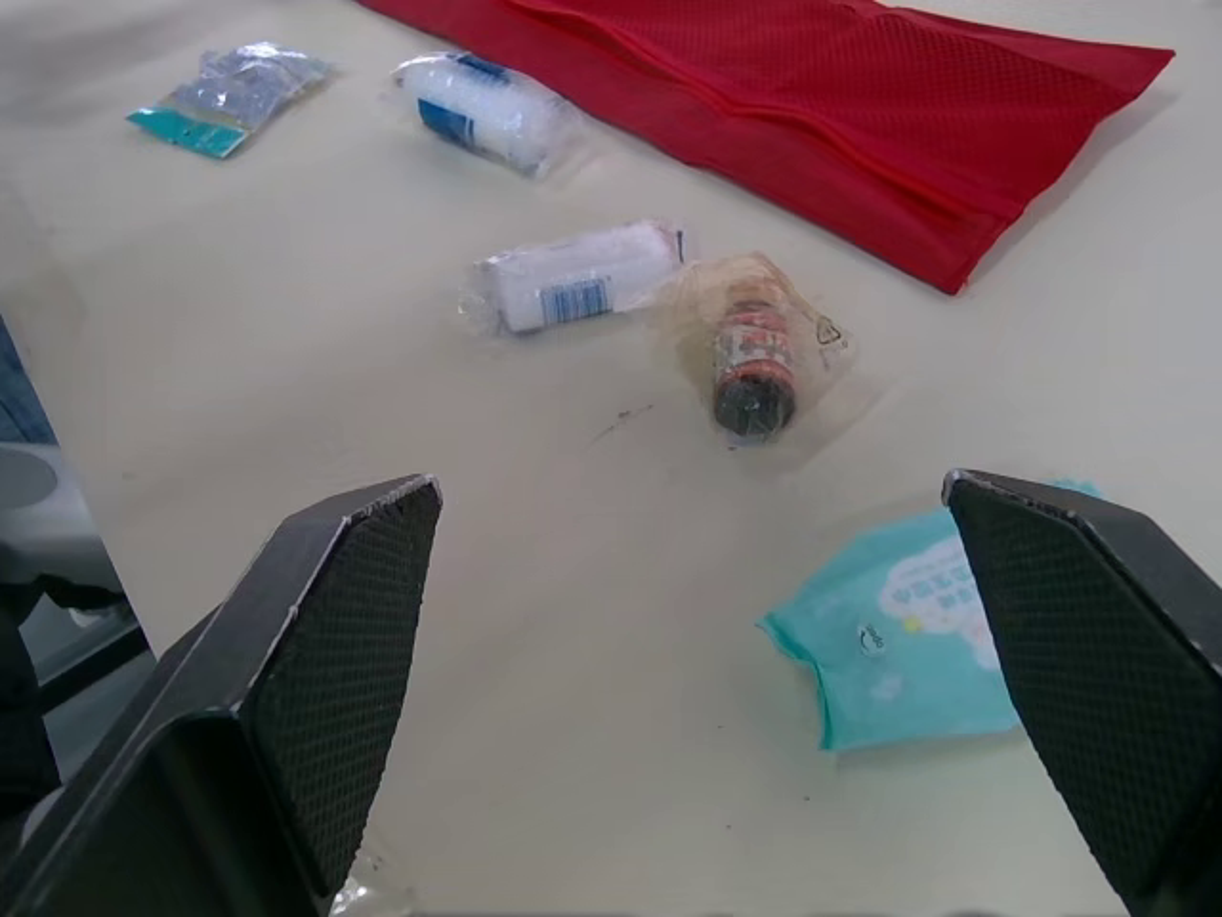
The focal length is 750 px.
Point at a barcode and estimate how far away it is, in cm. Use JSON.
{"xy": [569, 300], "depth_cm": 27.3}
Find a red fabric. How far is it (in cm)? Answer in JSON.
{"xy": [909, 128], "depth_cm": 32.8}
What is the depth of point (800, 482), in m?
0.232
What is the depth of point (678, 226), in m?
0.313
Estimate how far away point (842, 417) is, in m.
0.246
